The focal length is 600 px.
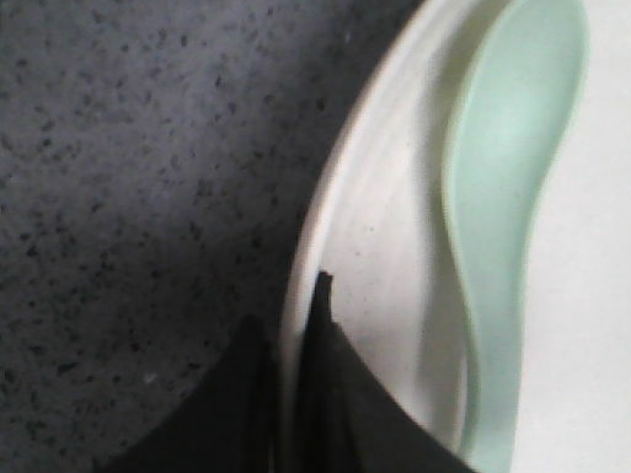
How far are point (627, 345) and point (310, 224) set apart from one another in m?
0.13

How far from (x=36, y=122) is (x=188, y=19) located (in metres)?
0.04

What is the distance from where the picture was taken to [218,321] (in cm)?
15.1

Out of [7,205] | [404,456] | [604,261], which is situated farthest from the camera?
[604,261]

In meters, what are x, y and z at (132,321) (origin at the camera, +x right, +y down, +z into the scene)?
(-0.044, 0.020, 0.144)

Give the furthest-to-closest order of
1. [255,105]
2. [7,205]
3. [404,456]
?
[255,105]
[7,205]
[404,456]

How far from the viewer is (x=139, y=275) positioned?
0.472ft

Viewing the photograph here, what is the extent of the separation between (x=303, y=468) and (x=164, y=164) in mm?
77

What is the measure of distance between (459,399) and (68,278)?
109mm

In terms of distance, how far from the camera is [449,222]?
6.29 inches

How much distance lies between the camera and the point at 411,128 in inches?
5.98

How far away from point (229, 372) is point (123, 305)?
56mm

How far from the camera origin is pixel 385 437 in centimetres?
7.9

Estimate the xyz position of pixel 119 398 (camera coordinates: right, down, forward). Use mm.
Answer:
(-46, 38, 143)

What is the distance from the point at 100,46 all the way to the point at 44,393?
0.08 meters

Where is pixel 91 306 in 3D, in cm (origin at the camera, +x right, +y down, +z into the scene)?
(-5.2, 1.6, 14.0)

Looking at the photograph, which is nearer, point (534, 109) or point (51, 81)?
point (51, 81)

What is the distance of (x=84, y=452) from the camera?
0.14m

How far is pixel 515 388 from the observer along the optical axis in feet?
0.59

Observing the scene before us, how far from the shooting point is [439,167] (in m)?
0.16

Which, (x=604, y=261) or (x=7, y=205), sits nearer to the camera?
(x=7, y=205)

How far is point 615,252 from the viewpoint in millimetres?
192

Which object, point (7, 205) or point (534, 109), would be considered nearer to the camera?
point (7, 205)
